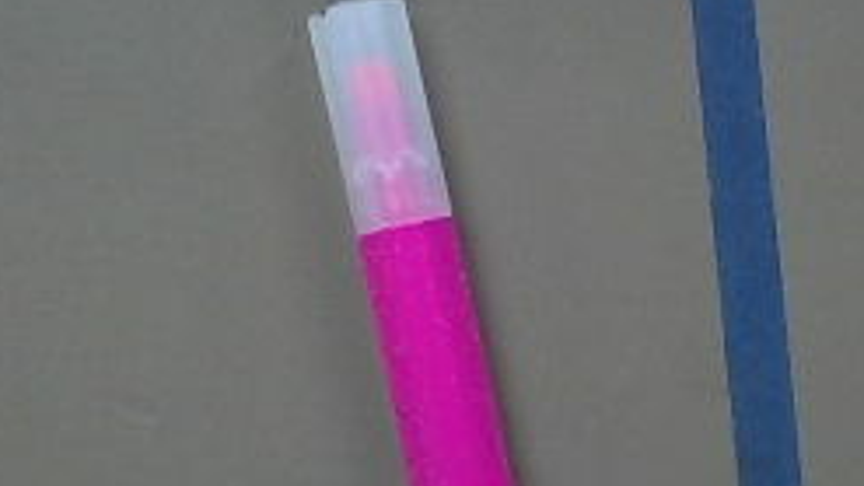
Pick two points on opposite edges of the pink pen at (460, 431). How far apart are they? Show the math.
Real span ≈ 1.5 cm
Edges: (405, 444), (501, 423)
Apparent span = √((501 − 405)² + (444 − 423)²) = 98 px
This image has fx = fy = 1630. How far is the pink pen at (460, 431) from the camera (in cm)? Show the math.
Depth = focal length × real span / apparent span = 1630 × 1.5 / 98 = 24.9 cm
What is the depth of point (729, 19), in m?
0.26
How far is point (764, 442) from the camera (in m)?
0.25
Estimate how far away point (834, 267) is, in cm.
25.4
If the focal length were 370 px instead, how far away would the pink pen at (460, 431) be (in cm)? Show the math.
Depth = focal length × real span / apparent span = 370 × 1.5 / 98 = 5.7 cm
